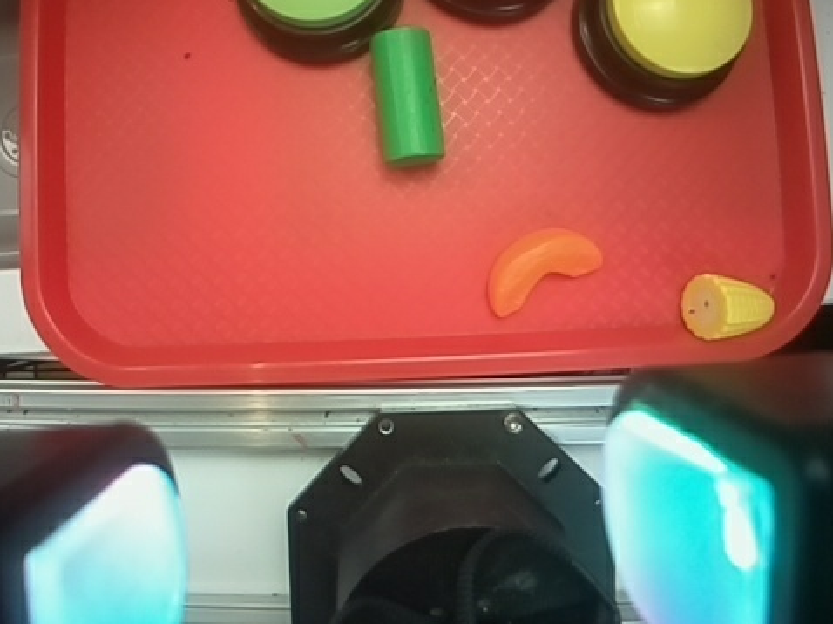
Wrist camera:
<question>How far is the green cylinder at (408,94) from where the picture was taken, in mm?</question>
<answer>It's 270 mm away.</answer>
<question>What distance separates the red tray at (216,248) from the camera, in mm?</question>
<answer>Its depth is about 291 mm.</answer>
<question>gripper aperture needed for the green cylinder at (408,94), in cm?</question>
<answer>Roughly 3.0 cm.</answer>
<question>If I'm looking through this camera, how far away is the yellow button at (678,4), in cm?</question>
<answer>The camera is 26.6 cm from the yellow button at (678,4).</answer>
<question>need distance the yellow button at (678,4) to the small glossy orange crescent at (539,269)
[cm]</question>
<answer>Just about 14.3 cm.</answer>
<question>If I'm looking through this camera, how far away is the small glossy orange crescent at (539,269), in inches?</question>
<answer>About 11.2 in from the camera.</answer>
